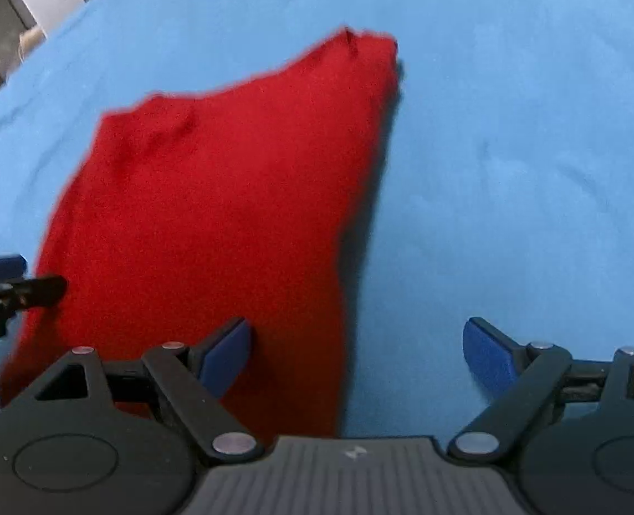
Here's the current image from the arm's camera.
How far away does the spot at pixel (x=96, y=269) sit from the point where this was shot? A rough figure will do. Spell it out.
one hundred ninety-eight millimetres
How far away does the spot at pixel (x=420, y=199) sit from the point where this was shot? A rough figure will do. Spell it out.
two hundred four millimetres
How far away does the spot at pixel (x=234, y=122) sit from the point where this was shot? A rough figure will do. Spell it out.
two hundred thirty-seven millimetres
How far away does the spot at pixel (x=618, y=472) sit from the point where this was shot? A rough figure will do. Spell it out.
forty-three millimetres
How far away does the spot at pixel (x=91, y=222) sit from the point where this was shot? A rough figure will do. Spell it out.
two hundred seventeen millimetres
How far away does the spot at pixel (x=572, y=225) sit from the point where this was shot? A rough figure will do. Spell it out.
one hundred seventy millimetres
